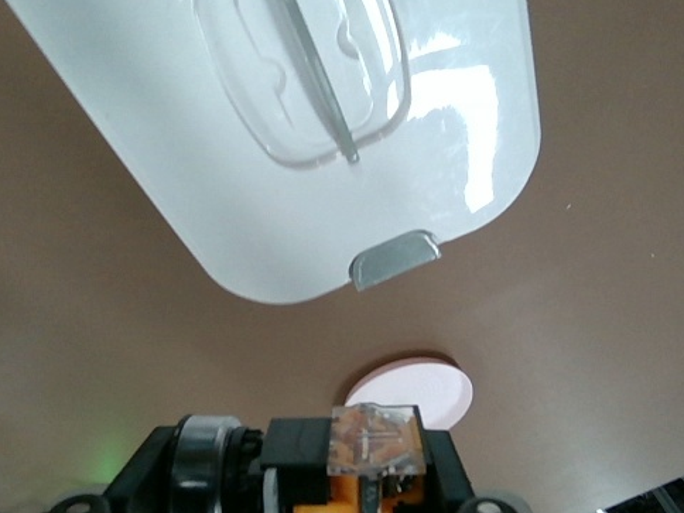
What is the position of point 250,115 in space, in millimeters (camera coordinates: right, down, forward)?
(-50, -77, 298)

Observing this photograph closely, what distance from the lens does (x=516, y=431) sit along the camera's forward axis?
841 millimetres

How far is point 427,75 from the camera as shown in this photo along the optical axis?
304mm

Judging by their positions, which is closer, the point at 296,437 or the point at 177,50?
the point at 296,437

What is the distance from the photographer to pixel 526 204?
1.873 ft

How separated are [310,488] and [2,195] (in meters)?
0.443

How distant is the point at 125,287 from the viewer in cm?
53.4

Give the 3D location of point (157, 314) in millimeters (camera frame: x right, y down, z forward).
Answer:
(-191, 60, 563)

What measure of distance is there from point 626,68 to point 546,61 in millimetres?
82

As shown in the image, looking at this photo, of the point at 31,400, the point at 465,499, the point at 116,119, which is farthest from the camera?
the point at 31,400

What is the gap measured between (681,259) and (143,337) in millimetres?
641

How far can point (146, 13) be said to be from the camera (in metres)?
0.258

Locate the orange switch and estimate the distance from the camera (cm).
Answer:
(352, 491), 12.4 cm

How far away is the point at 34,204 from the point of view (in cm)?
46.3

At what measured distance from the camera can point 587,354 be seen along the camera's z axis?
0.755 metres

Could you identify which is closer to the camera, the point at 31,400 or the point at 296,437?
the point at 296,437

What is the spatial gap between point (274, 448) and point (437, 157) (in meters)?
0.242

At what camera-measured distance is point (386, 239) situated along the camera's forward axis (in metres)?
0.369
